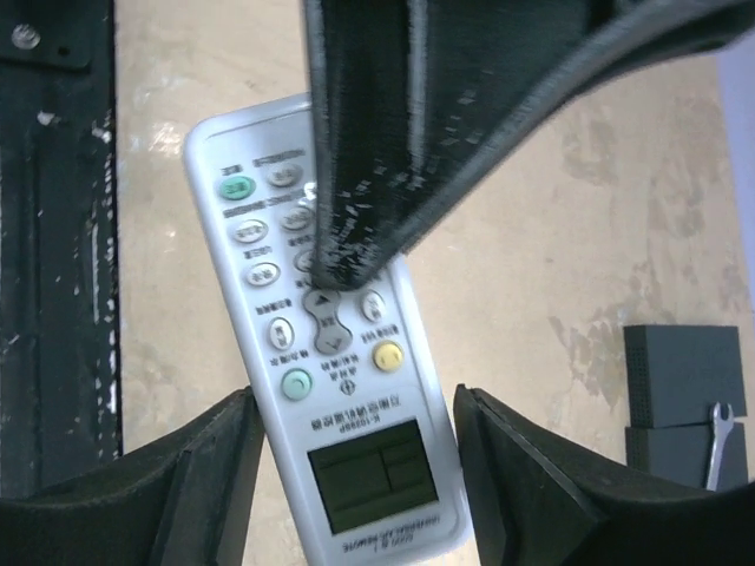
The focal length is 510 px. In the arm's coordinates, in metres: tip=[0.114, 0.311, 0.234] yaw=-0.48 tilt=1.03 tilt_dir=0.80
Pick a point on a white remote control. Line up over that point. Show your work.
White remote control: at (334, 350)
Spot straight below the gripper: (360, 380)
Gap right in the picture ~ -0.013 m
Gap up in the picture ~ 0.008 m
Picture right, in the arm's axes = (cos(yaw), sin(yaw)) = (cos(-0.48), sin(-0.48)) = (0.887, -0.462)
Picture up, in the arm's axes = (-sin(yaw), cos(yaw)) = (0.462, 0.887)
Move = gap right * picture right + gap up * picture up = -0.013 * (0.887, -0.462) + 0.008 * (0.462, 0.887) = (-0.008, 0.013) m
Goal = tip + move = (0.114, 0.311) + (-0.008, 0.013) = (0.106, 0.324) m
Length of the move = sqrt((-0.008)**2 + 0.013**2) = 0.015 m
Lined up to begin with (within 0.02 m)? 0.015 < 0.02, so yes
